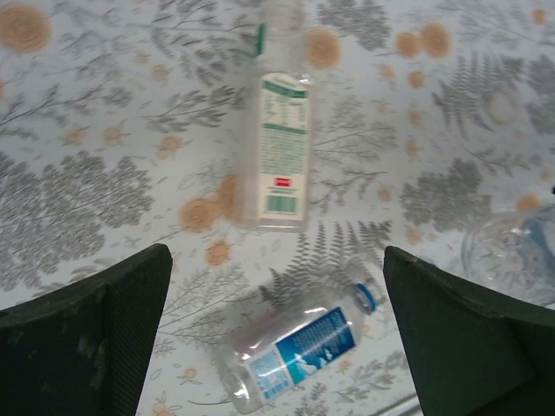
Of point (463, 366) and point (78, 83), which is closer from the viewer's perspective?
point (463, 366)

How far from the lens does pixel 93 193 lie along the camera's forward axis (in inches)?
11.10

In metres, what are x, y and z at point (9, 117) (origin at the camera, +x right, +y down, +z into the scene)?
(-0.210, -0.071, 0.265)

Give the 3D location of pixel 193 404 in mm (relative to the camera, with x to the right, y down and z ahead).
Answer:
(-74, 174, 302)

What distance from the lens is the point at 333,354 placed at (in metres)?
0.285

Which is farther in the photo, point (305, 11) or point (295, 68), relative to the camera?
point (305, 11)

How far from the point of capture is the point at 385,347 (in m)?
0.364

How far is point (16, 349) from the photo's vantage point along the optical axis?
6.3cm

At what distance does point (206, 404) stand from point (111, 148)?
23.9cm

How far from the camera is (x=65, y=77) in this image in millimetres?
278

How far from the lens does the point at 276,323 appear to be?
0.297m

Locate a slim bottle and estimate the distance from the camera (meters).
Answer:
(281,146), 0.268 meters

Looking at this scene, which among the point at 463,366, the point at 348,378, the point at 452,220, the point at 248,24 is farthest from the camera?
the point at 452,220

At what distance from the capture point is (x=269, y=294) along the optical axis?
1.072 feet

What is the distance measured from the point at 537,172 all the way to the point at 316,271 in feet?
1.077

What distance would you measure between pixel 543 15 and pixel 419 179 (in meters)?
0.295

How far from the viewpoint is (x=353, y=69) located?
36.1cm

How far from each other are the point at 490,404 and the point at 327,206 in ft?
0.906
